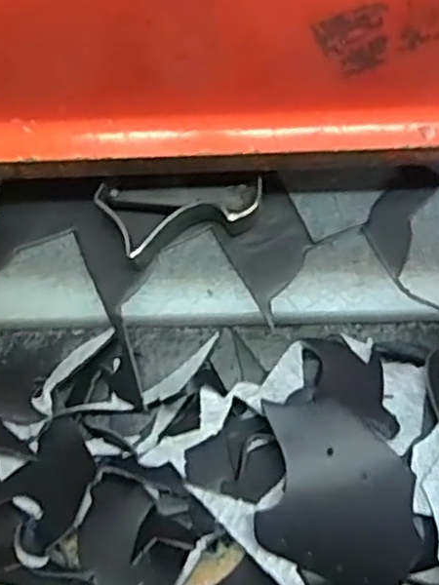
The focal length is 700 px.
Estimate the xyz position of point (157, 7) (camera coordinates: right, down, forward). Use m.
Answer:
(-0.046, -0.212, 0.523)

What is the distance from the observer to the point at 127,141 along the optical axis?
44.8 cm

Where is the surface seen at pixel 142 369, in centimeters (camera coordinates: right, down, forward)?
(-5.6, 5.6, 51.1)

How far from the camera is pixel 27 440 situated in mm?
478

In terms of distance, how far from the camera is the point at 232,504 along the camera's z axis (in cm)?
44.5

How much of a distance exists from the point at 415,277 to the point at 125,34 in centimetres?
28.0

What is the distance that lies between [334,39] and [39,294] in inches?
10.30

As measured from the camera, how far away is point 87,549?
446mm

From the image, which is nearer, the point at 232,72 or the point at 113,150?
the point at 113,150

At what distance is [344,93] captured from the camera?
0.504 m

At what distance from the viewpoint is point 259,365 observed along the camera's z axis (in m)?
0.509

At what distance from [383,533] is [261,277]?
0.613 feet

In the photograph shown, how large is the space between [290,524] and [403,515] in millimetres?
72

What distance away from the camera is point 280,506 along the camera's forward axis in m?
0.438

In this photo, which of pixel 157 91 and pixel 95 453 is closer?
pixel 95 453

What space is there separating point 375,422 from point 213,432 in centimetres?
10.6

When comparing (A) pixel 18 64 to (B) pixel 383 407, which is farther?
(A) pixel 18 64

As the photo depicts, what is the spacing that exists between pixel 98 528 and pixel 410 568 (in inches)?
7.89

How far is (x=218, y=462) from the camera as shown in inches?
18.53

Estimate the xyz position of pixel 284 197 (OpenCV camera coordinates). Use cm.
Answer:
(4.7, -6.9, 51.0)

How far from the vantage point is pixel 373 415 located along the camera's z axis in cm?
45.6
